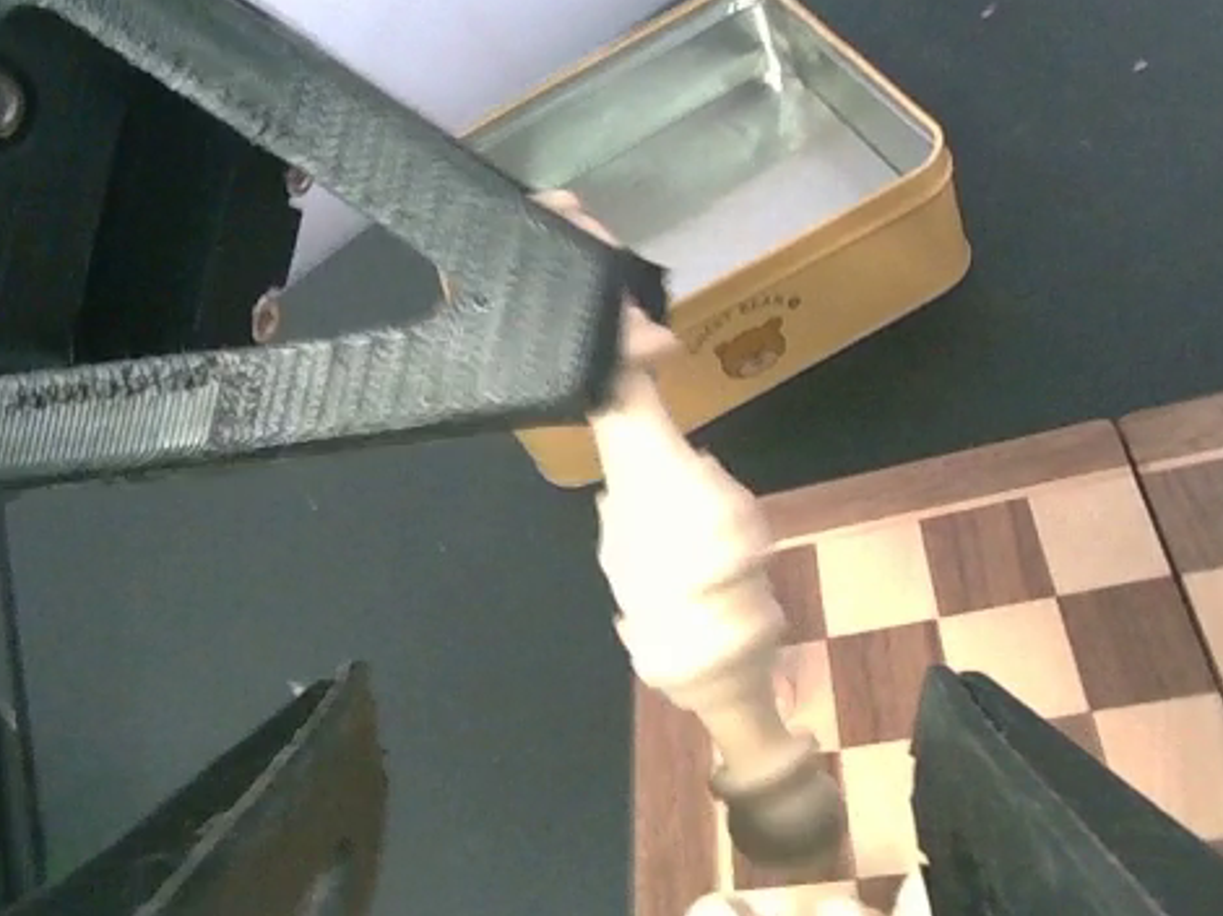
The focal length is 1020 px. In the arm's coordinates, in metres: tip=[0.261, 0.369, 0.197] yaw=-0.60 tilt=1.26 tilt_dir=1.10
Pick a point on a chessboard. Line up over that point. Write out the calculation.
Chessboard: at (1211, 584)
Spot straight below the gripper: below the image
Error right in the image: about 0.082 m
Error up in the image: about 0.093 m
Image right, in the arm's axes = (cos(yaw), sin(yaw)) = (cos(-0.60), sin(-0.60)) = (0.825, -0.565)
Image up, in the arm's axes = (-sin(yaw), cos(yaw)) = (0.565, 0.825)
Move = error right * image right + error up * image up = 0.082 * (0.825, -0.565) + 0.093 * (0.565, 0.825) = (0.120, 0.030) m
Target = tip + move = (0.261, 0.369) + (0.120, 0.030) = (0.381, 0.399) m
Distance to move = sqrt(0.120^2 + 0.030^2) = 0.124 m
Lined up before the move (within 0.02 m)? 0.124 >= 0.02, so no
